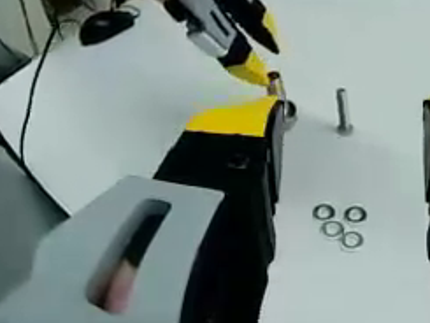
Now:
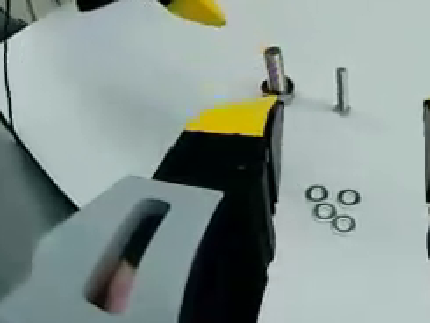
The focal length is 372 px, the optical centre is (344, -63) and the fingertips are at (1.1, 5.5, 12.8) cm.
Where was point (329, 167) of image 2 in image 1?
[334, 186]
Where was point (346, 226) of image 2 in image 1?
[353, 242]
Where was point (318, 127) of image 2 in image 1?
[322, 147]
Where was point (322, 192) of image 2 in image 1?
[328, 210]
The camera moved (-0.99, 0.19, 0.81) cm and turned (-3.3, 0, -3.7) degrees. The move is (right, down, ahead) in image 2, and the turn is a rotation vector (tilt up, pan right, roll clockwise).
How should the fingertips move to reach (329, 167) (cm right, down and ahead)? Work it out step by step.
Match in image 1: (334, 186)
Lens distortion: too large to triangulate
Depth by eye: about 29.1 cm
Right of the camera: about -1.4 cm
Down from the camera: about 21.0 cm
Offset = (right, down, depth) - fingertips = (-1.4, 21.0, 29.1) - (1.1, 5.5, 12.8) = (-2.5, 15.5, 16.3) cm
Between the fingers? no
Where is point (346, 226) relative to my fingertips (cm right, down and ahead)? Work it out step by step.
Match in image 1: (353, 242)
Lens distortion: too large to triangulate
Depth by eye: about 23.2 cm
Right of the camera: about 0.2 cm
Down from the camera: about 23.3 cm
Offset = (right, down, depth) - fingertips = (0.2, 23.3, 23.2) - (1.1, 5.5, 12.8) = (-0.9, 17.8, 10.4) cm
Between the fingers? no
